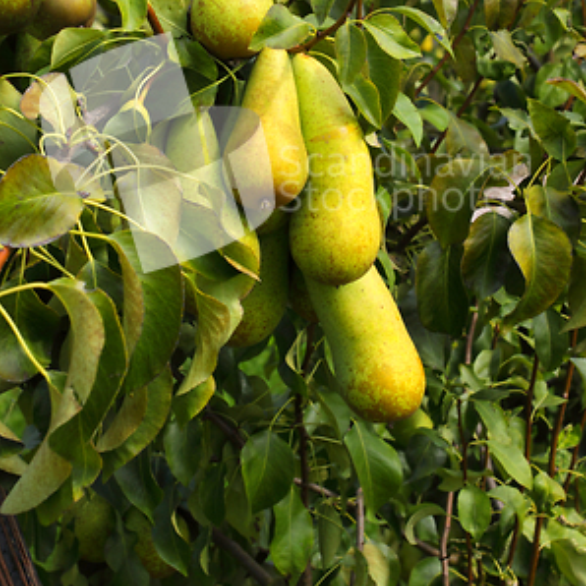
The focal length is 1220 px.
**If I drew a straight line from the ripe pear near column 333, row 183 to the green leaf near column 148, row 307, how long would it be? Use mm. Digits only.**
145

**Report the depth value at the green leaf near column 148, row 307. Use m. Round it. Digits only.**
0.58

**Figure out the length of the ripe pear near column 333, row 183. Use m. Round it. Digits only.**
0.12

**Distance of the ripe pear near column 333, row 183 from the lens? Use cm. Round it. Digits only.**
67

